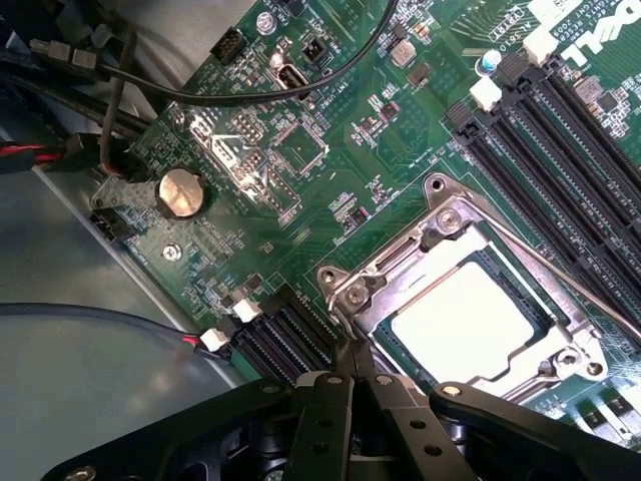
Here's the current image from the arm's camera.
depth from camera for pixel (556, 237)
5.6 inches
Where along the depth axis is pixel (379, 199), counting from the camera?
6.1 inches
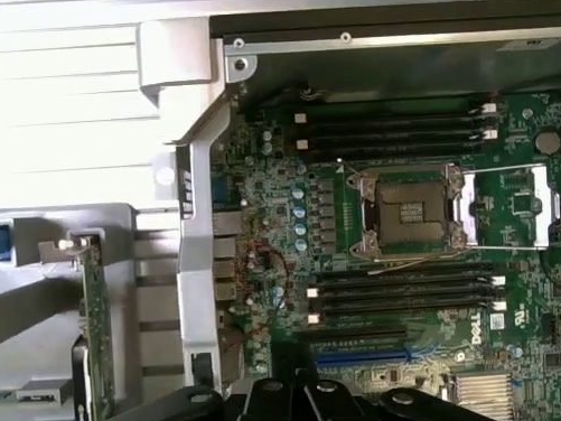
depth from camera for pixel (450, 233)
14.3 inches
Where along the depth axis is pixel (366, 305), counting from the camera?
14.2 inches
